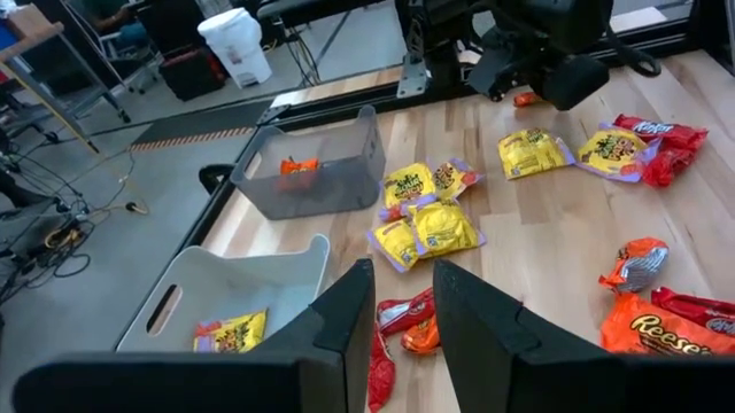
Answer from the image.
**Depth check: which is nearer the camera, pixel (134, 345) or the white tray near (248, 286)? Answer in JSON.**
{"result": "pixel (134, 345)"}

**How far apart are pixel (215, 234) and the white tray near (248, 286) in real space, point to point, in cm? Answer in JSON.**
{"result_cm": 15.6}

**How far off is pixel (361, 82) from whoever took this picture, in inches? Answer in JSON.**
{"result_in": 30.3}

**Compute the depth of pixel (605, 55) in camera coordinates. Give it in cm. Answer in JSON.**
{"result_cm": 55.1}

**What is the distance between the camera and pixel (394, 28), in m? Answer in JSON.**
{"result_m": 3.435}

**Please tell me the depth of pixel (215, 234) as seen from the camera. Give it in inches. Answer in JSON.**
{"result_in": 22.2}

